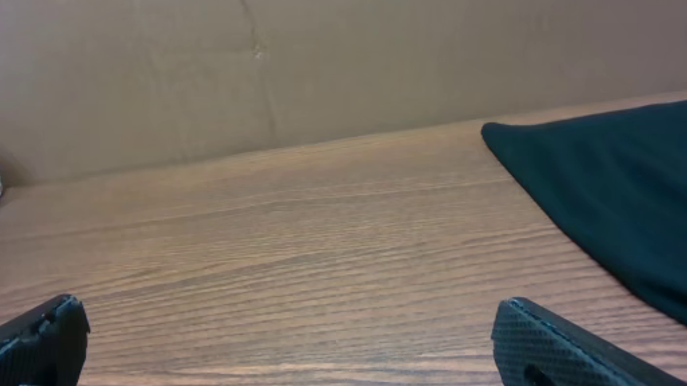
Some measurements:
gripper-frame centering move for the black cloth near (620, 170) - right by 314 millimetres, down by 109 millimetres
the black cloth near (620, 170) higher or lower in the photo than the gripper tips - higher
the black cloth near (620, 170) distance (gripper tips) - 448 millimetres
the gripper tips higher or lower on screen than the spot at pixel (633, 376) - higher
